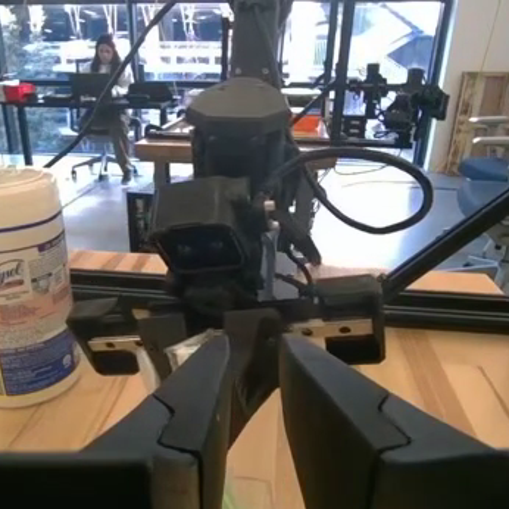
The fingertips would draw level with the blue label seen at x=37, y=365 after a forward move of 294 mm.
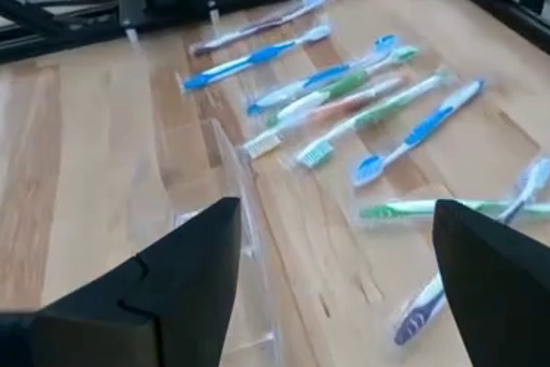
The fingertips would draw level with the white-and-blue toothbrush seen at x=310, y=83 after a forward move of 371 mm.
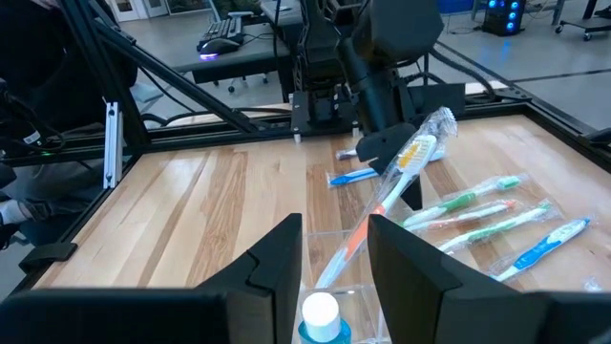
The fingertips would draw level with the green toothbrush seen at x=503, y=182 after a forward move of 273 mm.
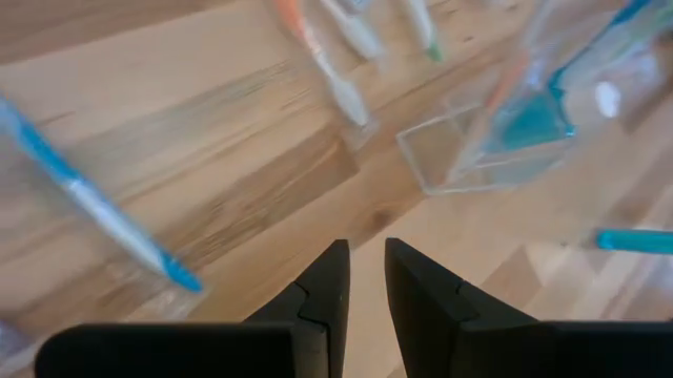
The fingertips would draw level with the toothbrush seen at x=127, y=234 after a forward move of 60 mm.
